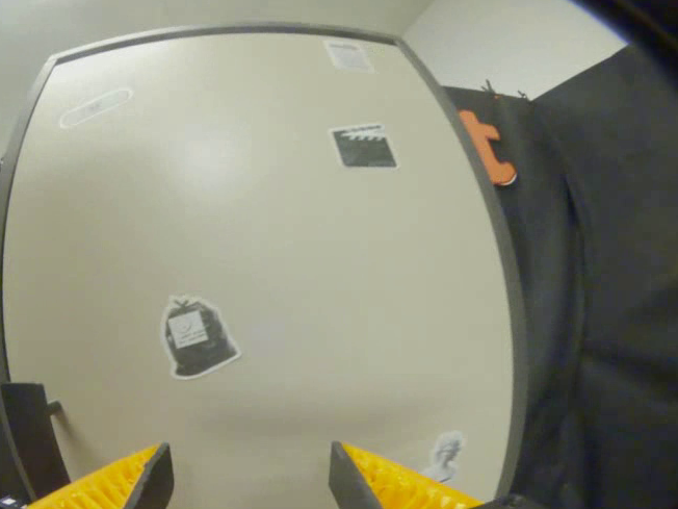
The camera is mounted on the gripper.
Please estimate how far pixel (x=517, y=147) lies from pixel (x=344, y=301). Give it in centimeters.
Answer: 99.5 centimeters
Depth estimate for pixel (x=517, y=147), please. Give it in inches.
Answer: 34.6 inches
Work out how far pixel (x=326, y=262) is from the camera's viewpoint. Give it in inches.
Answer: 6.4 inches
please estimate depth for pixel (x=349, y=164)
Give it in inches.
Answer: 7.2 inches
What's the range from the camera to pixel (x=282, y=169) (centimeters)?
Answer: 17.1 centimeters
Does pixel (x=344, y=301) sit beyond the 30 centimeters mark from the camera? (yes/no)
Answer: no
